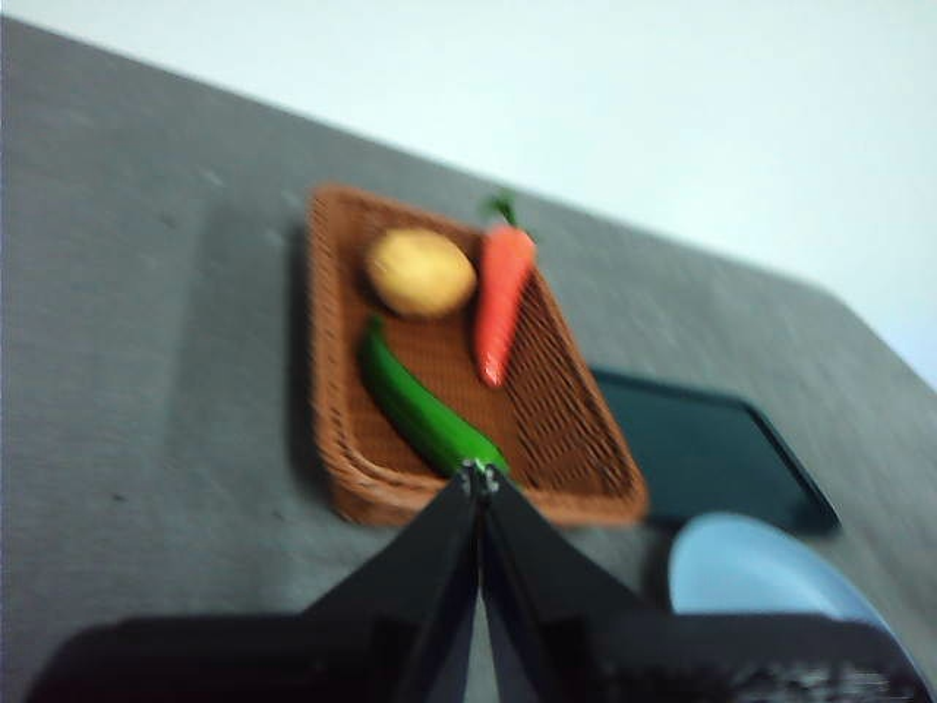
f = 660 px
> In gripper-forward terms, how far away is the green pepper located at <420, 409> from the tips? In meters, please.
about 0.239 m
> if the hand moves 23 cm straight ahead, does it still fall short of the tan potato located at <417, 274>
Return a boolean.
true
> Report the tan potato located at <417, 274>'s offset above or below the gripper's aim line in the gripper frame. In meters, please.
down 0.039 m
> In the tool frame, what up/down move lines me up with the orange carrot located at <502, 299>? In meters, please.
down 0.067 m
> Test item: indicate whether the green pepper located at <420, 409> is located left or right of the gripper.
left
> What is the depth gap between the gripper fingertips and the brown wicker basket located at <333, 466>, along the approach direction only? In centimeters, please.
about 14.7 cm
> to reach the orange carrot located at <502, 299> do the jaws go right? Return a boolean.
true
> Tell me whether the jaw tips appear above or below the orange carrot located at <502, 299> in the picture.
below
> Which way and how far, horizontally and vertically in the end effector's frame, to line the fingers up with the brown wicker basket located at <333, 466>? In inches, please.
left 2.6 in; down 3.2 in
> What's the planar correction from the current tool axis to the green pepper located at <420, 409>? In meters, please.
left 0.034 m; down 0.096 m
